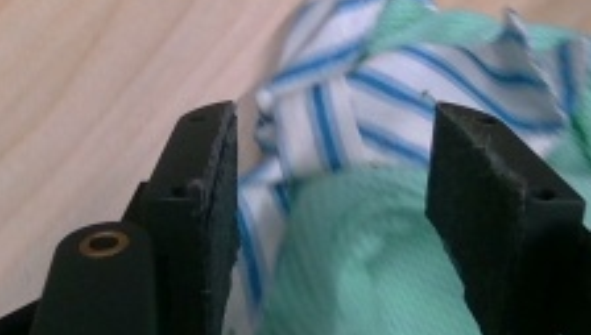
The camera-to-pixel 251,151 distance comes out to 16.8 centimetres.
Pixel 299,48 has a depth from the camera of 17.3 centimetres.
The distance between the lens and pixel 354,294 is 15.0 centimetres.
